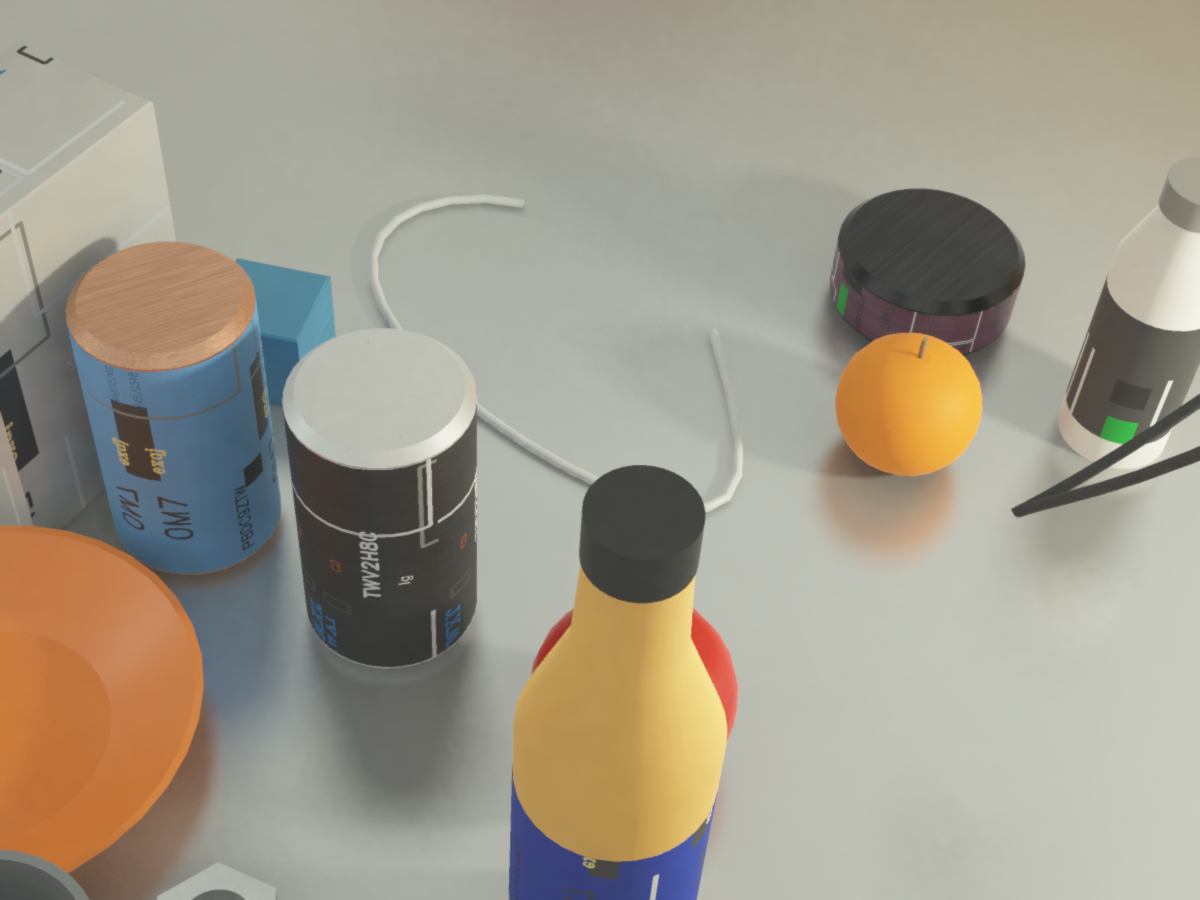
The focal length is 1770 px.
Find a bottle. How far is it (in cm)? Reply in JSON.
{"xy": [621, 711], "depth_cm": 46.0}
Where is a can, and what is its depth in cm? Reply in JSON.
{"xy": [385, 494], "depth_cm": 59.2}
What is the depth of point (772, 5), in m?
0.981
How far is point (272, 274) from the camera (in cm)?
75.3
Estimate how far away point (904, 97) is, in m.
0.931
